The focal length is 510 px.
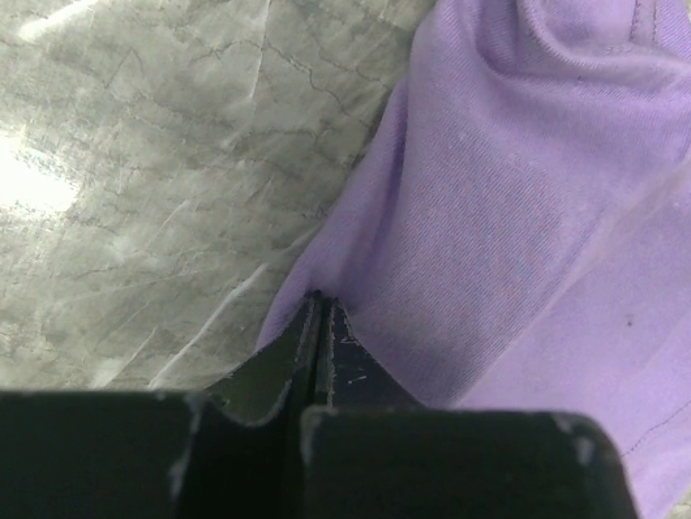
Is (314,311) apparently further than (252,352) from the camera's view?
No

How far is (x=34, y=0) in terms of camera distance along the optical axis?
0.348 ft

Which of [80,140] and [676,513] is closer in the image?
[80,140]

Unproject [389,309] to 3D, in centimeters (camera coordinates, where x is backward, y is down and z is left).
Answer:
(-14.8, 1.4, -1.3)

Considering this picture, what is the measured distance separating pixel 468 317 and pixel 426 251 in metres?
0.023

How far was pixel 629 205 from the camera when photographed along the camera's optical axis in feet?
0.449

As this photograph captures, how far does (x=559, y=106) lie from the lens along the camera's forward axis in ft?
0.446

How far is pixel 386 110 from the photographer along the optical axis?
0.136m

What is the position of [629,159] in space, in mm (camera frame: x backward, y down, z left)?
(-137, -27, -77)

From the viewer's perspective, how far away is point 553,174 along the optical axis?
0.135 metres

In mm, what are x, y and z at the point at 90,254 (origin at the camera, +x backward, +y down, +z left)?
(-130, -1, 65)

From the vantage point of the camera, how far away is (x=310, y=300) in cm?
13.9

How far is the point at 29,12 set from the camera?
10.7 cm

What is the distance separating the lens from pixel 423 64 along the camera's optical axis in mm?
130

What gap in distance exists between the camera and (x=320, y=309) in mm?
133

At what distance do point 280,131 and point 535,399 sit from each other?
13.4cm

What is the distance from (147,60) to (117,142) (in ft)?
0.068

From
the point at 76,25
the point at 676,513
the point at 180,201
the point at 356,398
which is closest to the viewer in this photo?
the point at 356,398

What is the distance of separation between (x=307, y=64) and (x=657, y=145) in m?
0.095

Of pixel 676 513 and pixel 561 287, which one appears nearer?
pixel 561 287

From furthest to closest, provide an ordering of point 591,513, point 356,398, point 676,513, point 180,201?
point 676,513, point 180,201, point 356,398, point 591,513
